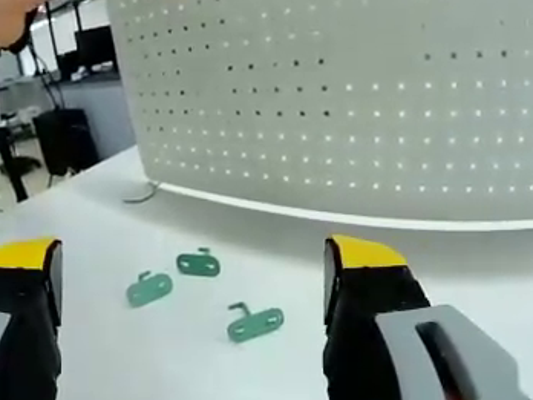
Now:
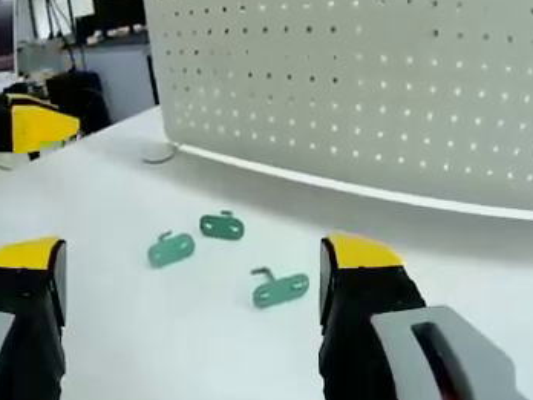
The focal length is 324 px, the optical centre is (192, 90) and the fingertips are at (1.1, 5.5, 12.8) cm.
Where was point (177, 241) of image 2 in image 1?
[155, 280]
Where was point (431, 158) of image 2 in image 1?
[422, 182]
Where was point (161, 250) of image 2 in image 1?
[140, 290]
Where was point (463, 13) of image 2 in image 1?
[450, 32]
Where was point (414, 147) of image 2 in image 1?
[402, 173]
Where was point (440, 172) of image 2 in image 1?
[433, 195]
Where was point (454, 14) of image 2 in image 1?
[441, 35]
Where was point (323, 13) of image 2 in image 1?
[302, 44]
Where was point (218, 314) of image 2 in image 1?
[196, 350]
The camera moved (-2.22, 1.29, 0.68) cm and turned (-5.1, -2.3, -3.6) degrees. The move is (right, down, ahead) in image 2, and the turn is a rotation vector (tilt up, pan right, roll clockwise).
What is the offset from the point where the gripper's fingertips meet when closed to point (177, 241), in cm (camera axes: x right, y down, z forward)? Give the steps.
Same point in image 1: (155, 280)
Lens distortion: too large to triangulate
Depth ≈ 26.6 cm
Right of the camera ≈ -1.3 cm
Down from the camera ≈ 13.4 cm
Offset = (right, down, depth) − fingertips = (-1.3, 13.4, 26.6) − (1.1, 5.5, 12.8) = (-2.4, 7.9, 13.8) cm
Between the fingers? no
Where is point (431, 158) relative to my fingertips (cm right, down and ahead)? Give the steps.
Same point in image 1: (422, 182)
Lens distortion: too large to triangulate
Depth ≈ 25.0 cm
Right of the camera ≈ 23.4 cm
Down from the camera ≈ 6.7 cm
Offset = (right, down, depth) − fingertips = (23.4, 6.7, 25.0) − (1.1, 5.5, 12.8) = (22.3, 1.2, 12.2) cm
Between the fingers? no
